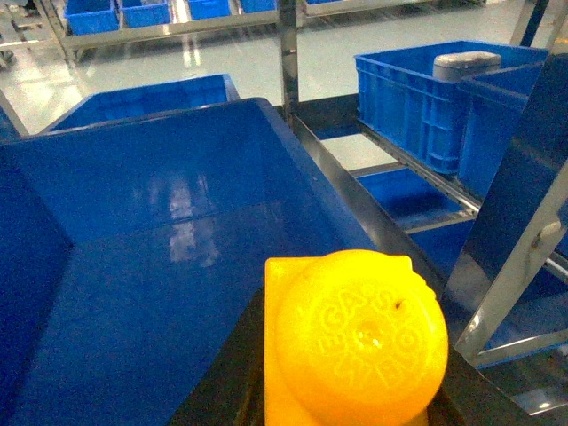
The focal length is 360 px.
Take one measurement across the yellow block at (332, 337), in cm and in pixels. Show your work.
Physical size ≈ 3.5 cm
Opposite edges: (264, 337), (447, 337)
Apparent size = 447 - 264 = 183 px
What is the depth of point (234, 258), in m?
0.49
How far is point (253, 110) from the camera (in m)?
0.50
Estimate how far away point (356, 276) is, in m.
0.07
